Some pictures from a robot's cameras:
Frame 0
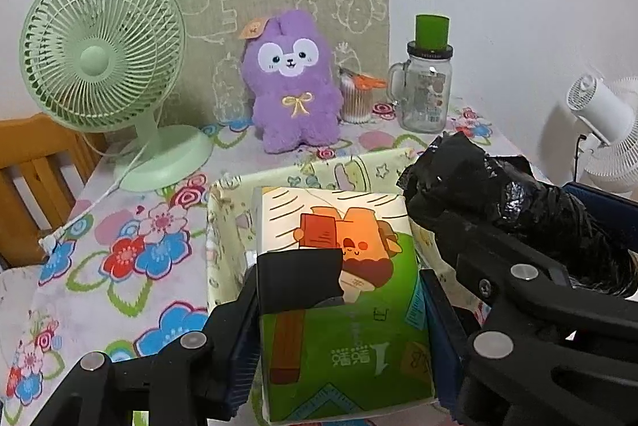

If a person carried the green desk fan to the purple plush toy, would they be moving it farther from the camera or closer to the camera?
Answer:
farther
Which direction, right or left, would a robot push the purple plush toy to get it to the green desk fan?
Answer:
left
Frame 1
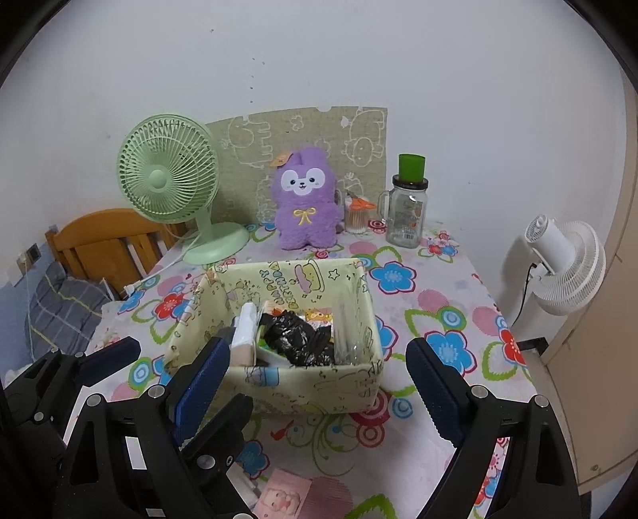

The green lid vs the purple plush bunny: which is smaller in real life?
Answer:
the green lid
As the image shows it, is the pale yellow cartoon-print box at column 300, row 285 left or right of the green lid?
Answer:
left
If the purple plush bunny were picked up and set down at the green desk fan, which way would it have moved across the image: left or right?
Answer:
left
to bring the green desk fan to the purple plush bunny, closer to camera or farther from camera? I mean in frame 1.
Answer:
farther
